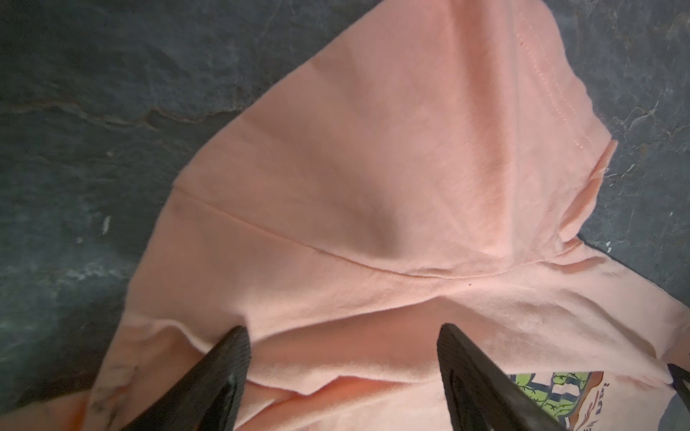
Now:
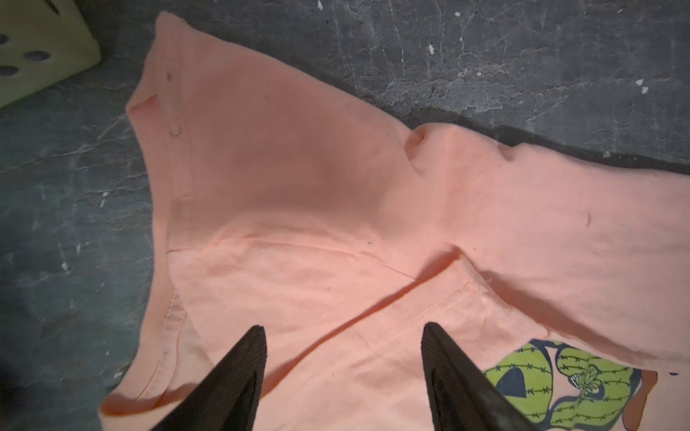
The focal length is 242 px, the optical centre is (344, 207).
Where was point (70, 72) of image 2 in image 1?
out of view
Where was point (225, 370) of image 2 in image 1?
on the gripper
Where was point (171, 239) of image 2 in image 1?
out of view
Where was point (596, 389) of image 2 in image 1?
out of view
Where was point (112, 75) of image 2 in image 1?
out of view
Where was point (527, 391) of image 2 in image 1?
out of view
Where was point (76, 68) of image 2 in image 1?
out of view
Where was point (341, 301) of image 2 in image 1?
out of view
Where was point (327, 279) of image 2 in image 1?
out of view
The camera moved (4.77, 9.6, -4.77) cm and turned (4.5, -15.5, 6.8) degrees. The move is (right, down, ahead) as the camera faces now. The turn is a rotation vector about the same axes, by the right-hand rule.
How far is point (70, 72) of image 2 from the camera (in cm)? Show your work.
Same point in image 1: out of view, so can't triangulate
Estimated depth ≈ 13.1 cm
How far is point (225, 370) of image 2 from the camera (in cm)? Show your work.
Same point in image 1: it moves with the camera, so can't triangulate
Estimated depth ≈ 7.0 cm
